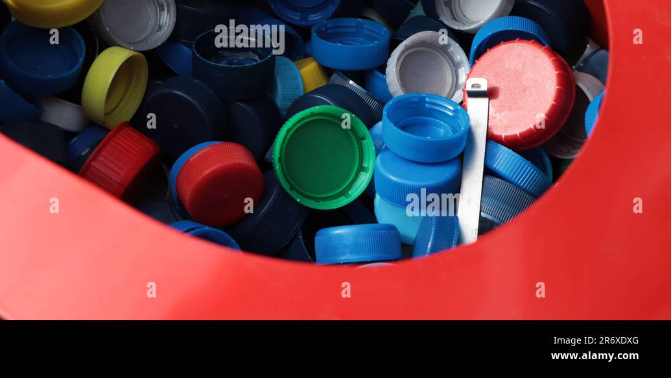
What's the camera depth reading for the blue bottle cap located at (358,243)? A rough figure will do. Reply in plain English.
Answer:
The photo places the blue bottle cap located at (358,243) at a depth of 47 centimetres.
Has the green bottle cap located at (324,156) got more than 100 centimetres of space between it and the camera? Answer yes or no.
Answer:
No.
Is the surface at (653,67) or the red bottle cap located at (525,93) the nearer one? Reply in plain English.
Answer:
Comparing how far the surface at (653,67) and the red bottle cap located at (525,93) are from the camera, the nearer is the surface at (653,67).
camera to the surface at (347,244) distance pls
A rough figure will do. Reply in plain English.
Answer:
The z-distance from the camera to the surface at (347,244) is 47 centimetres.
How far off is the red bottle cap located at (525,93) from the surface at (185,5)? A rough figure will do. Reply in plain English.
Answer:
Taking depth into account, the surface at (185,5) and the red bottle cap located at (525,93) are 13 centimetres apart.
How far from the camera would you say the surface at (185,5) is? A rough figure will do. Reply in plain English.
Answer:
Relative to the camera, the surface at (185,5) sits at a depth of 54 centimetres.
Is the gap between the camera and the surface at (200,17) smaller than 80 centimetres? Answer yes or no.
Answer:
Yes.
